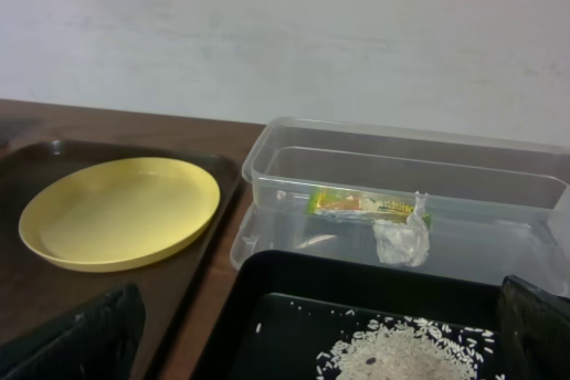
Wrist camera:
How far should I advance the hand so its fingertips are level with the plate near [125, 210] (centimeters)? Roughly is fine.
I'd say 26 cm.
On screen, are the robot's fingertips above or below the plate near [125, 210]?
The robot's fingertips appear below the plate near [125, 210] in the 2D image.
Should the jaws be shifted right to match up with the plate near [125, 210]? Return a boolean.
false
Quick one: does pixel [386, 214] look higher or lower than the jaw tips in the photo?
In the photo, pixel [386, 214] appears higher than the jaw tips.
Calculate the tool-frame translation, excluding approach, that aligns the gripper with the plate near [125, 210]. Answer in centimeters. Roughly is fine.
Go 20 cm to the left and 12 cm down.
